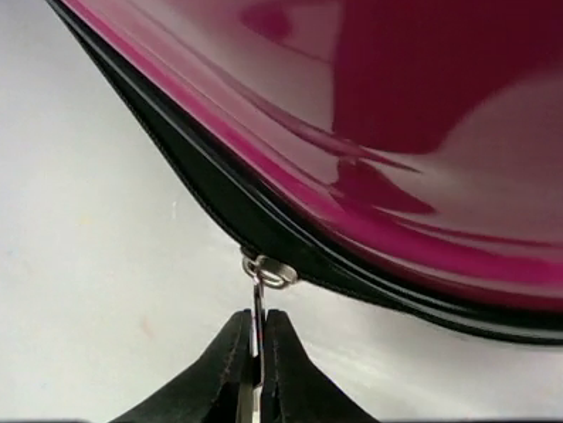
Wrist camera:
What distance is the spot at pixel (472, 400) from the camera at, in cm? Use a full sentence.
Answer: Seen from the camera, the spot at pixel (472, 400) lies at a depth of 20.6cm.
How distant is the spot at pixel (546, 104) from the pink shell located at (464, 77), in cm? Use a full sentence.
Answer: The 3D distance between the pink shell located at (464, 77) and the spot at pixel (546, 104) comes to 3.4cm.
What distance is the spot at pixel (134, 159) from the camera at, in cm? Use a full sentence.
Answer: The depth of the spot at pixel (134, 159) is 29.2cm.
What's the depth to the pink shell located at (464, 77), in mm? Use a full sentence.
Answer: From where the picture was taken, the pink shell located at (464, 77) is about 231mm away.
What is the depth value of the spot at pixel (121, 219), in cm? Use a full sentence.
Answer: Looking through the camera, the spot at pixel (121, 219) is about 28.6cm away.
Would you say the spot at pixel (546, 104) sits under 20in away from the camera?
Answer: yes
